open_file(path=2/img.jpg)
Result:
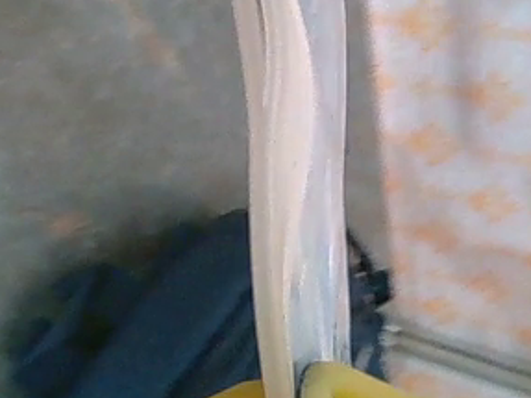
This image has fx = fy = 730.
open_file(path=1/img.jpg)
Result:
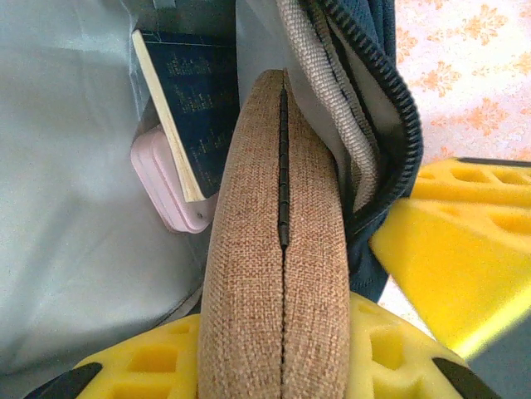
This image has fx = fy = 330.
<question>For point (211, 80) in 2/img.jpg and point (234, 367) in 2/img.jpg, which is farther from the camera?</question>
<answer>point (211, 80) in 2/img.jpg</answer>
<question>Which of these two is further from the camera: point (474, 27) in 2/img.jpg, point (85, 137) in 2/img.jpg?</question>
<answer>point (474, 27) in 2/img.jpg</answer>
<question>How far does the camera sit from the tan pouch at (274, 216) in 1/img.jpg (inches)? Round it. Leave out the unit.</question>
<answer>3</answer>
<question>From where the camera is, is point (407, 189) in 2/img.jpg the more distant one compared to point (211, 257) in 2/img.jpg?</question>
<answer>Yes.</answer>
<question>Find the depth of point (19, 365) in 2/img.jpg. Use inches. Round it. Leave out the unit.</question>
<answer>13</answer>
